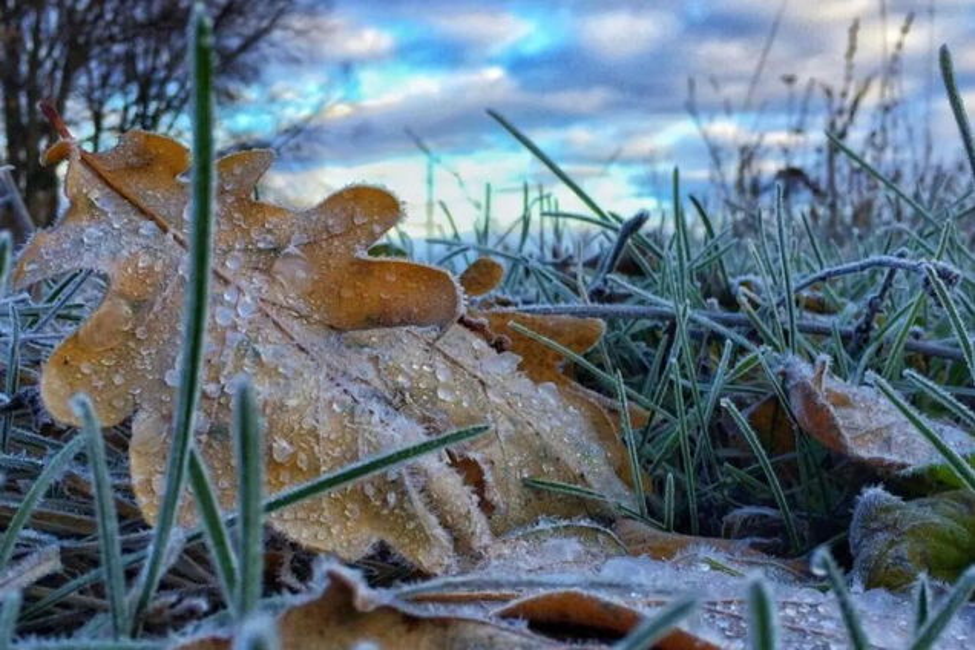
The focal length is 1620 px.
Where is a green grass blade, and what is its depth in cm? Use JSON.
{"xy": [282, 498], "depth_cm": 21.5}
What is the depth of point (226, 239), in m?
0.280
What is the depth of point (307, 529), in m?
0.241
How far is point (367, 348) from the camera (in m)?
0.276
